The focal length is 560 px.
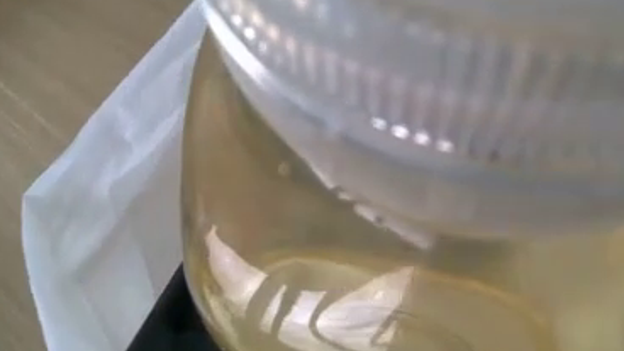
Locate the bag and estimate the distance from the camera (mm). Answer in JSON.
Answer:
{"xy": [109, 209], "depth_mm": 269}

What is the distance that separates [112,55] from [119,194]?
0.647ft

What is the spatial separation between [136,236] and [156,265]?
0.058ft

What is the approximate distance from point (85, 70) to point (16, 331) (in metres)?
0.191

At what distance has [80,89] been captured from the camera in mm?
430

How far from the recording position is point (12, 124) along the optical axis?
1.472ft

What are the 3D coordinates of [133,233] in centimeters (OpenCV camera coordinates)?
(-8.4, 2.8, 27.4)

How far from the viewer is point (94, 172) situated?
26.6 cm

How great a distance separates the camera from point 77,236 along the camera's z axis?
0.861 feet

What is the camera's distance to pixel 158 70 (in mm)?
253

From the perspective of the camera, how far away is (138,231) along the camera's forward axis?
0.275 m

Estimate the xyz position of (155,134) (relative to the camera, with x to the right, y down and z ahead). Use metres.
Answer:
(-0.070, -0.018, 0.260)

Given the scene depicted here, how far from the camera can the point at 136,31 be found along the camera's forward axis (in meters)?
0.429

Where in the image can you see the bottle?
[475, 260]

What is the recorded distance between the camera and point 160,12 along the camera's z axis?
426 mm

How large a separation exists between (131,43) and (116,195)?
19.5 centimetres
